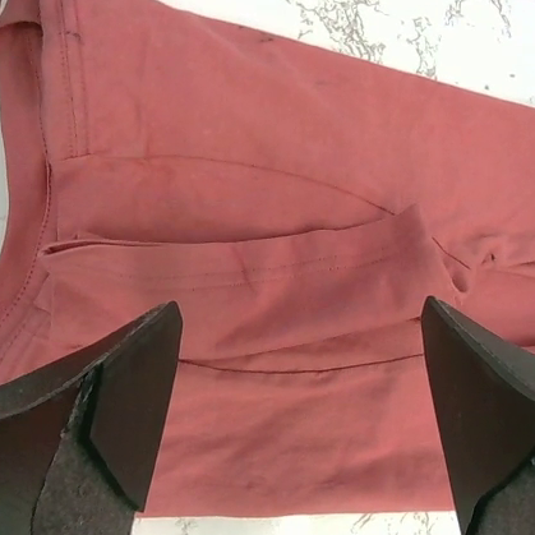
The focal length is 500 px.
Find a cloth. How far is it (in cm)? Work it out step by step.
Position in the image: (285, 187)
Endpoints: (263, 514), (394, 71)
Span in pixels = sqrt((394 - 263)**2 + (514 - 71)**2) = 462 px
Physical span ~ 25.5 cm
Distance from the camera = focal length * physical span / span in pixels = 500 * 25.5 / 462 = 27.6 cm
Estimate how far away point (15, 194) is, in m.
0.23
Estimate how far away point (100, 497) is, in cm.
9.1
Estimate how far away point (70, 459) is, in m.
0.08
